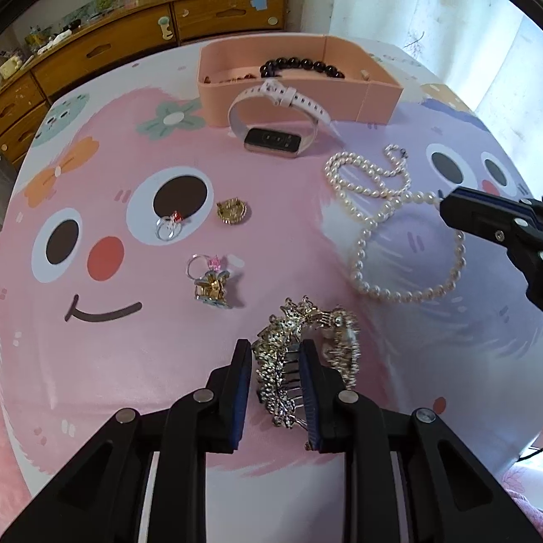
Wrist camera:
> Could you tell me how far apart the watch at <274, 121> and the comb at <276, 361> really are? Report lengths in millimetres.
My estimate is 194 mm.
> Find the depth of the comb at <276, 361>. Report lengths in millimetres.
I'd estimate 116 mm.
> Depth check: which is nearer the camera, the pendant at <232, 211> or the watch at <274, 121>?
Pretty sure it's the pendant.
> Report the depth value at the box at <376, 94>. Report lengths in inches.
Estimated at 7 in.
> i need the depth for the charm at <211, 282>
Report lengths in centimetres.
It's 14 cm away.
